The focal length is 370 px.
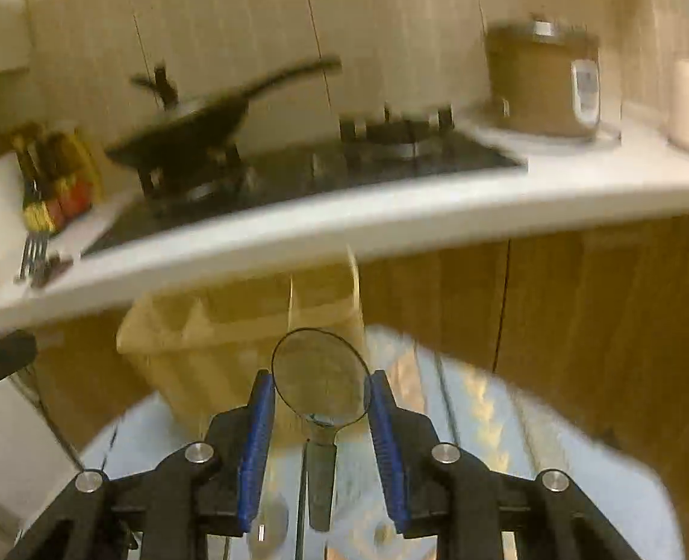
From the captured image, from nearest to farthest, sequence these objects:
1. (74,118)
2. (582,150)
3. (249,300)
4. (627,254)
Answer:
1. (249,300)
2. (627,254)
3. (582,150)
4. (74,118)

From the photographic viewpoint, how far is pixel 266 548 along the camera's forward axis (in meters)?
0.227

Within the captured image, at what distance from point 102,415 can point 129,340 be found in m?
0.526

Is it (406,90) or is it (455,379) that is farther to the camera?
(406,90)

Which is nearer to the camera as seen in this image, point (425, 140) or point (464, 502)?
point (464, 502)

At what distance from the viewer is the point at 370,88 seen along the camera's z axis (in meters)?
0.851

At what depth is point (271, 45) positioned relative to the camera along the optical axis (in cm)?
77.3

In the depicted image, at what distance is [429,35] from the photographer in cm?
77.9

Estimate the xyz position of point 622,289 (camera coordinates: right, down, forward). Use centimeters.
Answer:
(49.8, 1.0, 52.6)

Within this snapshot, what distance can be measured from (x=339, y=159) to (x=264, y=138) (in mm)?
371

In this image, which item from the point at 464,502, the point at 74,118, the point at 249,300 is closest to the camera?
the point at 464,502

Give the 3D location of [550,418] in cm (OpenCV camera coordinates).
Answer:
(18.3, 11.8, 27.4)

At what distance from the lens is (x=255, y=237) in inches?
16.61

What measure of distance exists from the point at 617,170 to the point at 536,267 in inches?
9.12

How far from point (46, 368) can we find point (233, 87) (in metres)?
0.774

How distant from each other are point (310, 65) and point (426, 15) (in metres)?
0.501

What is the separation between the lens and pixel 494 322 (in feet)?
1.761

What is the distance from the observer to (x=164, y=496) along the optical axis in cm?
5.9

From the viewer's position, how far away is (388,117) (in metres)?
0.677

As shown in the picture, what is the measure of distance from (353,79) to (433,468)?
3.079 feet

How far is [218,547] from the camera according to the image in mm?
229

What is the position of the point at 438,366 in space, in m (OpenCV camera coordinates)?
(0.094, 0.084, 0.351)

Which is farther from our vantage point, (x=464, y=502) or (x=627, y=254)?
(x=627, y=254)
